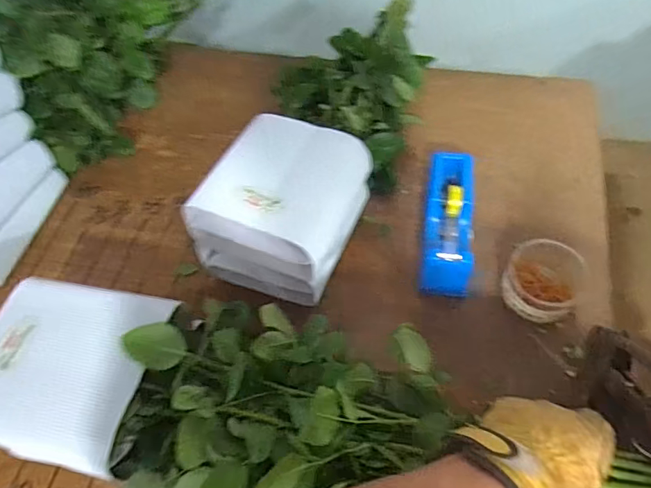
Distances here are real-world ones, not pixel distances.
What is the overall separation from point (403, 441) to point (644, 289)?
136.6 centimetres

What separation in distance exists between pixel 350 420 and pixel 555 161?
58.8 centimetres

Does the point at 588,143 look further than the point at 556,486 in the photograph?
Yes

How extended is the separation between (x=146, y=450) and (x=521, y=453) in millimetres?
363

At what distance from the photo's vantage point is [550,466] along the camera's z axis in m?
0.37

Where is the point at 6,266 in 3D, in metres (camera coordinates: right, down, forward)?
(-0.495, 0.035, 0.753)

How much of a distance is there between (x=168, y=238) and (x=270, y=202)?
27.4 centimetres

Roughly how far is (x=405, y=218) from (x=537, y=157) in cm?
25.6

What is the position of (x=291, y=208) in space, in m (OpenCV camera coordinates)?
(-0.043, -0.045, 0.624)

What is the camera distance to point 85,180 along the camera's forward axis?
0.84m

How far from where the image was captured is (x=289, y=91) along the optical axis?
81.3 cm

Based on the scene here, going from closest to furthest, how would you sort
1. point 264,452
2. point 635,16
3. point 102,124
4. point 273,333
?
point 264,452, point 273,333, point 102,124, point 635,16

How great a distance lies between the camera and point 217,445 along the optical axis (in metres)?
0.46

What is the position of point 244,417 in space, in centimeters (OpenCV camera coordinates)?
(-8.0, 17.2, 47.9)

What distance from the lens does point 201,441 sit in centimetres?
45.8

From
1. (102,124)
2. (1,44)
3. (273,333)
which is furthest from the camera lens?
(102,124)

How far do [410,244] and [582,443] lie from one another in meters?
0.41

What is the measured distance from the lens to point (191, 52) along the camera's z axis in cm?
94.1

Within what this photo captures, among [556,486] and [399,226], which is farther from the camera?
[399,226]

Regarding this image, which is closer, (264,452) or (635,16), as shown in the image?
(264,452)

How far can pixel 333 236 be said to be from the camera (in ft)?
2.14

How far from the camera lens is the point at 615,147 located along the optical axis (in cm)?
150.6

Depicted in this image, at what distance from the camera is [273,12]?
53.67 inches
